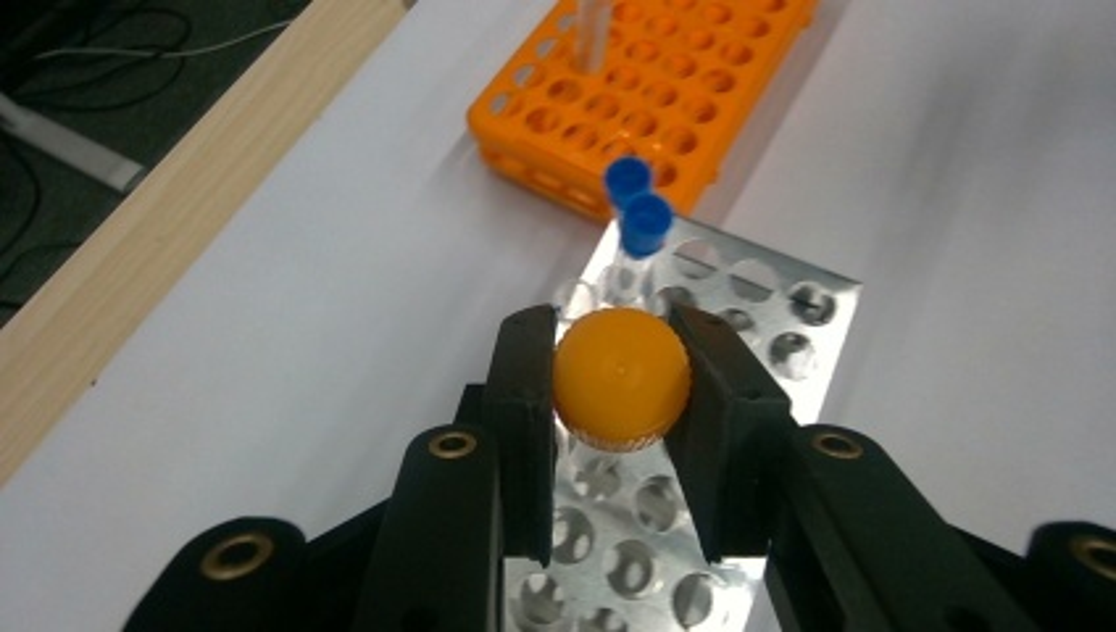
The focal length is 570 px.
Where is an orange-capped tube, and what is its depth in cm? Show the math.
Location: (622, 377)
Endpoints: (622, 309), (622, 446)
Span in pixels = 446 - 309 = 137 px
True span ≈ 2.1 cm
Depth = focal length × true span / span in pixels = 570 × 2.1 / 137 = 8.7 cm
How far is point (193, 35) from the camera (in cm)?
138.3
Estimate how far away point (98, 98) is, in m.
1.316
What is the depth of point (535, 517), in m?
0.079
